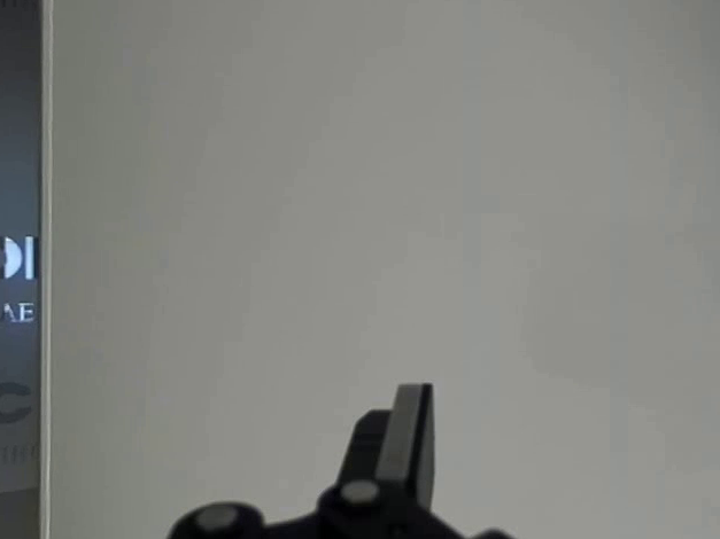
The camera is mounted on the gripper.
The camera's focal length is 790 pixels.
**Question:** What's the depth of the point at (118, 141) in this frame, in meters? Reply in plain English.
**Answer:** The point at (118, 141) has a depth from the camera of 0.525 m.

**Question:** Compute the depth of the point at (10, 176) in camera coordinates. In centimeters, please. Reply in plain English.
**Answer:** From the lens, the point at (10, 176) is about 159.8 cm away.

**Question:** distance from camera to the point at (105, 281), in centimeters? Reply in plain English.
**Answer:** The depth of the point at (105, 281) is 55.4 cm.

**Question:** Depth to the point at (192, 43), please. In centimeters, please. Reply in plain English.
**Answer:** The point at (192, 43) is at a depth of 43.7 cm.

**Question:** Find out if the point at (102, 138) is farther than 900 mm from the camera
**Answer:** no

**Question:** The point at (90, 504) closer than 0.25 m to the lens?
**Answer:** no

